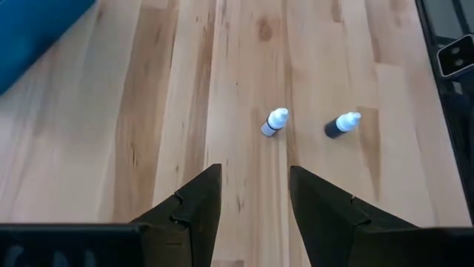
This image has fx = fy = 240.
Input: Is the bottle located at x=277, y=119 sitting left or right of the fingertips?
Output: right
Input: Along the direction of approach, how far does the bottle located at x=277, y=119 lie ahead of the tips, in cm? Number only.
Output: 12.8
